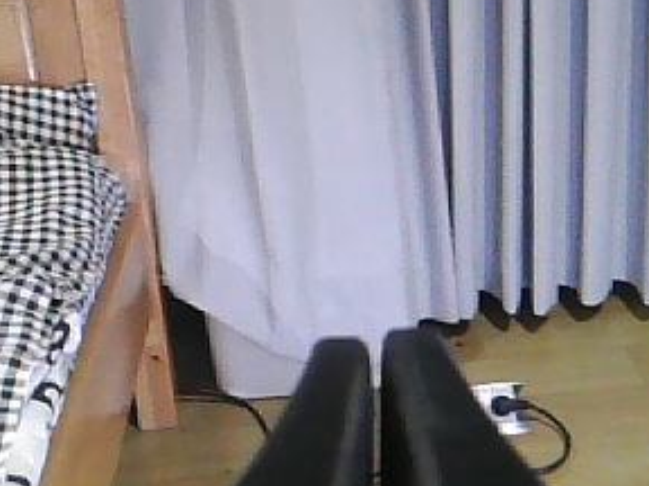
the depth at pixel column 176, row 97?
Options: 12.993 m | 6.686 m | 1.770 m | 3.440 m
1.770 m
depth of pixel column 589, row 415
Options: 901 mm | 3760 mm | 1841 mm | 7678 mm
1841 mm
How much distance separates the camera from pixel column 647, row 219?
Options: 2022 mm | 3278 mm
2022 mm
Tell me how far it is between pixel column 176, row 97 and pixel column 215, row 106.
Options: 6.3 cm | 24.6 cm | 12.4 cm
6.3 cm
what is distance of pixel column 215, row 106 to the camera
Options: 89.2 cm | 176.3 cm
176.3 cm
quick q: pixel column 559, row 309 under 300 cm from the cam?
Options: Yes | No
Yes
